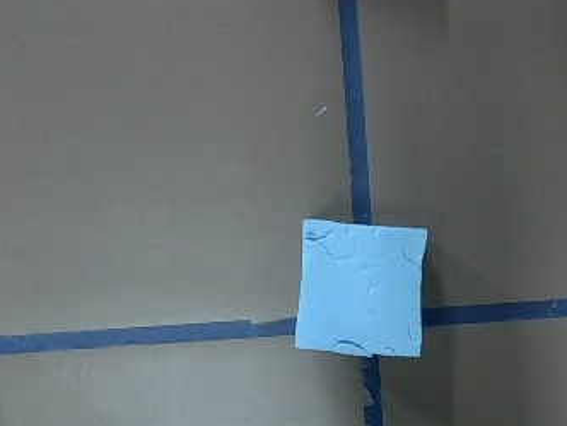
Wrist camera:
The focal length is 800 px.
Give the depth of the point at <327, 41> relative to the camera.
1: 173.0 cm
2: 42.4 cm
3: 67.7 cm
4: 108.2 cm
2
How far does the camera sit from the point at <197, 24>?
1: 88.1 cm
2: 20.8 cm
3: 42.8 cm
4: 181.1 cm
3
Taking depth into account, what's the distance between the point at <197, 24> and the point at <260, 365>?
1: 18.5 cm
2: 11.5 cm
1
